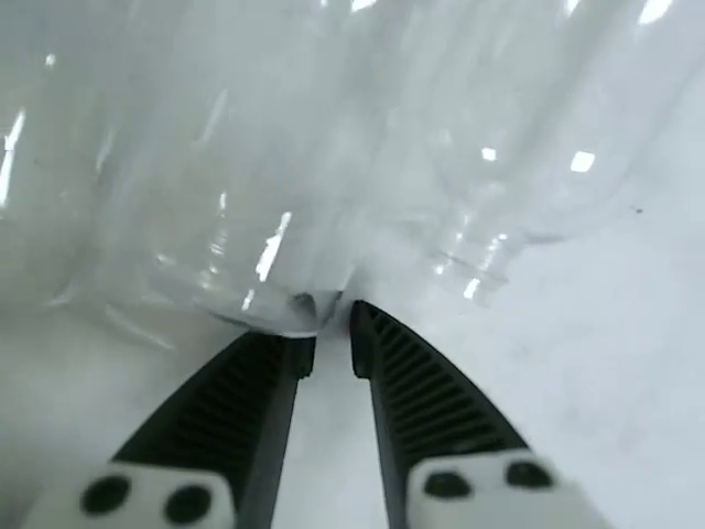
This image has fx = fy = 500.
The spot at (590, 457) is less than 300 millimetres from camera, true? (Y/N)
Y
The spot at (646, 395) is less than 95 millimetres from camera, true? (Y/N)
N
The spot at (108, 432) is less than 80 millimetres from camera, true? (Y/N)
N
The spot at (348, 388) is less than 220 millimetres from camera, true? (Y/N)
Y
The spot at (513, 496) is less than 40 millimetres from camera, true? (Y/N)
N
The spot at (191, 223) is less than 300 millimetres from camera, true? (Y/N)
Y
